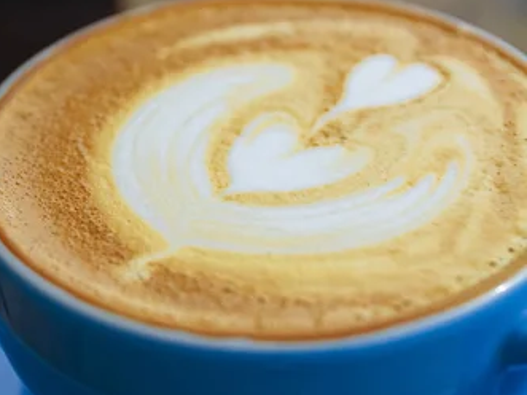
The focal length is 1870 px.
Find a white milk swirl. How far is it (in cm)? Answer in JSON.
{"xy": [277, 163], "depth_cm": 29.3}
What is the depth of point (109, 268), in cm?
27.0
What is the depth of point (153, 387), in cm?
26.0
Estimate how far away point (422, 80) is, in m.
0.312
